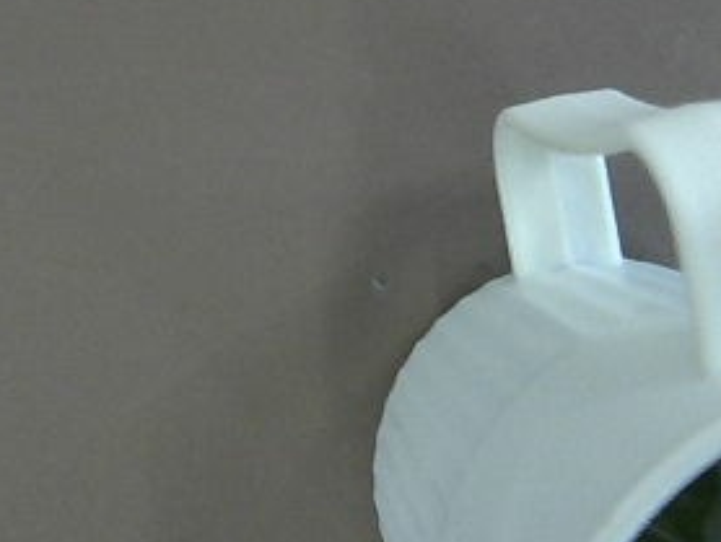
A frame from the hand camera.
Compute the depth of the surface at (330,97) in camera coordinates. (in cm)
Its depth is about 20.8 cm.
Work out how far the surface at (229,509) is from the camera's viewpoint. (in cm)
21.6 cm.
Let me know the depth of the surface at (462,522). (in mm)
Depth: 172 mm.
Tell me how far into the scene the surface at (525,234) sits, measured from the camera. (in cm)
Approximately 20.3 cm.
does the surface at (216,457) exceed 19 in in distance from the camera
no
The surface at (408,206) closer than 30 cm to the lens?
yes
